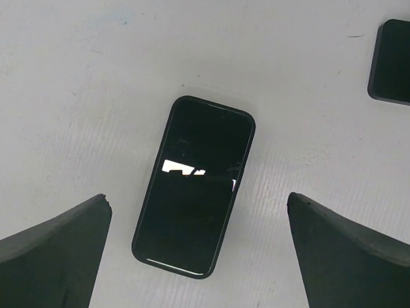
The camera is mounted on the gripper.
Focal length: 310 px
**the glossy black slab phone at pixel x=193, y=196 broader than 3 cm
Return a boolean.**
True

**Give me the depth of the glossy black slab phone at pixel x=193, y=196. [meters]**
About 0.267 m.

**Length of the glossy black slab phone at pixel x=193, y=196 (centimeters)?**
It's about 15.0 cm long.

